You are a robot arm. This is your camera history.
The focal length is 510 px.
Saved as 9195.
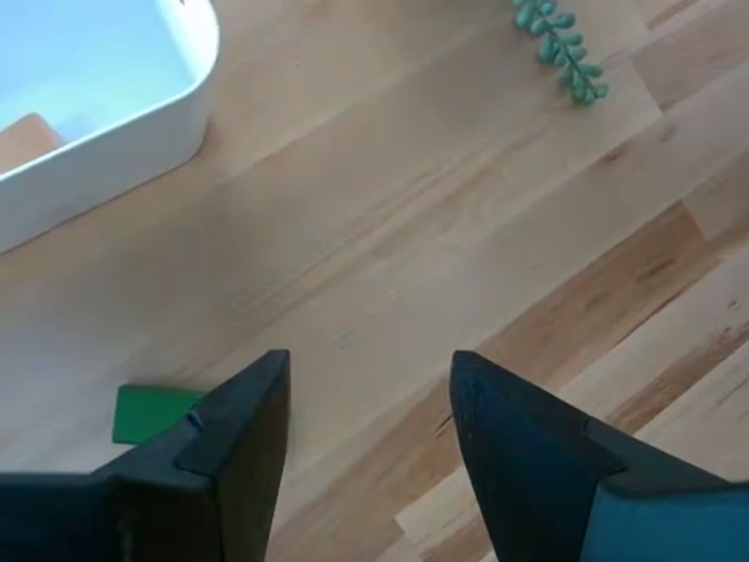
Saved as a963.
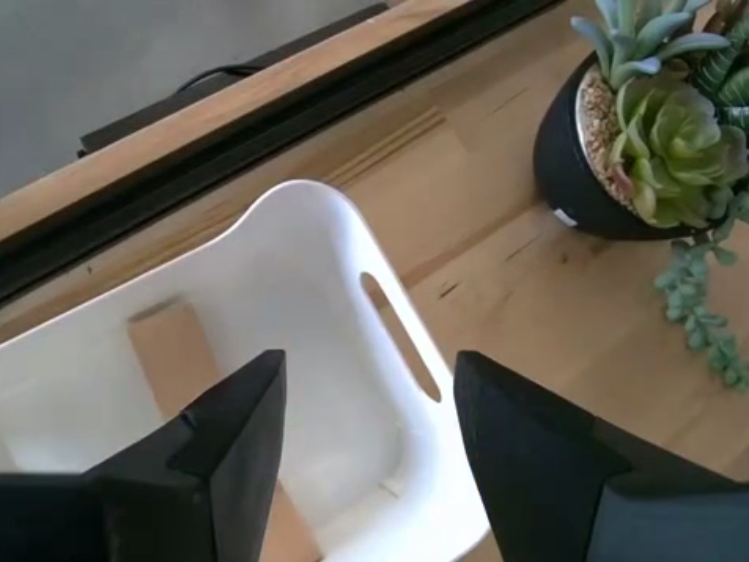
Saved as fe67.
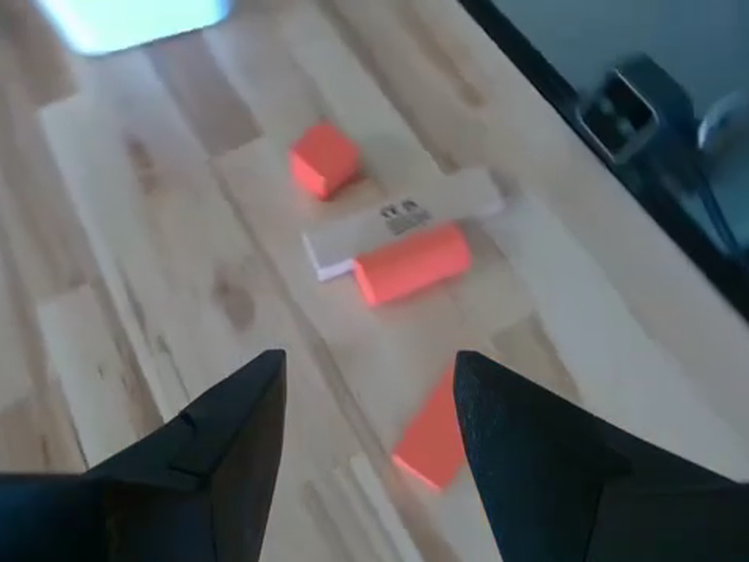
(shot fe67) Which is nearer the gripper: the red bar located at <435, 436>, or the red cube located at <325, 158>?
The red bar
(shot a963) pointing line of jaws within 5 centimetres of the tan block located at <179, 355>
No
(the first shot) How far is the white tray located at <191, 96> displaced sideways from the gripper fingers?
Left by 6 centimetres
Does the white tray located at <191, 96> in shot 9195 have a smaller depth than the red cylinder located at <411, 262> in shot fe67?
Yes
